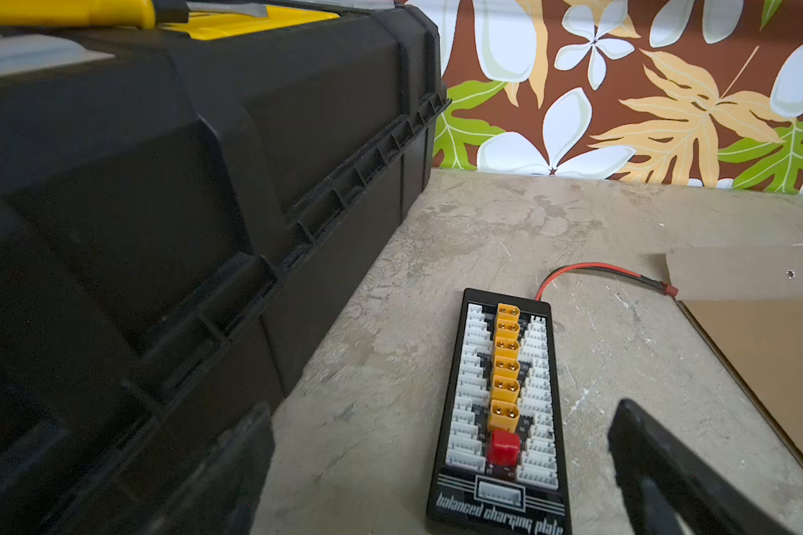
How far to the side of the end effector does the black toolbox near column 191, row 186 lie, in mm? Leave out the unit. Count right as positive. -85
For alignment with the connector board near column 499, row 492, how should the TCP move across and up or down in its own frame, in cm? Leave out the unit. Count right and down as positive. (2.5, 9.4)
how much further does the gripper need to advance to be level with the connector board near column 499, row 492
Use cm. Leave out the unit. 3.1
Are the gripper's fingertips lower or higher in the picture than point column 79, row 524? higher
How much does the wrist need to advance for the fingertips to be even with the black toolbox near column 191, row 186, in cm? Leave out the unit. 4.6
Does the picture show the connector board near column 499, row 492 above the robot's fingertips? no
